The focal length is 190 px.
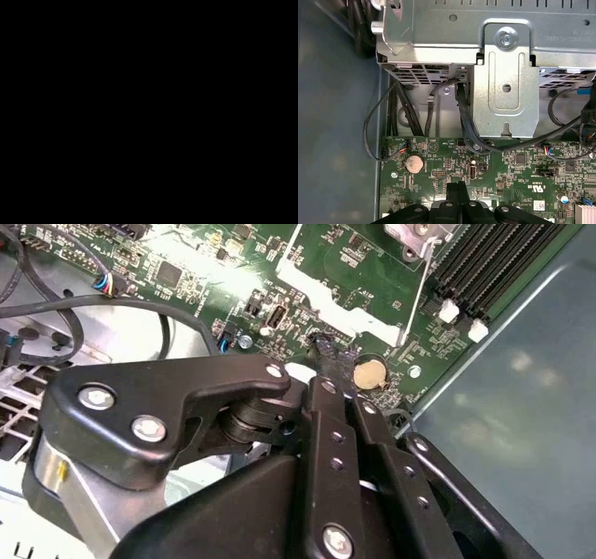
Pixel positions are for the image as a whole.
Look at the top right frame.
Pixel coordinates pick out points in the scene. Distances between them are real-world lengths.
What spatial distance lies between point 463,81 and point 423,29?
0.05m

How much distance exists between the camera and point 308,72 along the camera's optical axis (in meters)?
0.10

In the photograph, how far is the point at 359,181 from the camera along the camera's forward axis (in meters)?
0.17

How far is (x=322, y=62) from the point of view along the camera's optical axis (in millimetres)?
115

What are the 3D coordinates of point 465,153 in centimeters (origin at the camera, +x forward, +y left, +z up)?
(21.4, -2.2, -4.5)

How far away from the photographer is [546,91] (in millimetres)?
233

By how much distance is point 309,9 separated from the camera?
103 millimetres

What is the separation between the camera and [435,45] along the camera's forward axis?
0.14 meters

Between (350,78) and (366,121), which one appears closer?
(350,78)

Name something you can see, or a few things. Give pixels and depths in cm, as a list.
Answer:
- battery [413,164]: 20.8 cm
- silver drive cage [507,79]: 13.5 cm

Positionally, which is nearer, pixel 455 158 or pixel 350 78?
pixel 350 78

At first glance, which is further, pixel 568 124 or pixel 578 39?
pixel 568 124

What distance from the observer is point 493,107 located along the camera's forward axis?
0.439 feet

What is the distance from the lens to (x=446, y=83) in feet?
0.65

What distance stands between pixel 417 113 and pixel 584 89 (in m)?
0.19

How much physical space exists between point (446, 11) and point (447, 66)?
0.04 m

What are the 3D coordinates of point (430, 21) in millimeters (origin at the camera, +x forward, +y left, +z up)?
(136, 12, 69)

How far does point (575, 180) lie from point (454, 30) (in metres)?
0.21
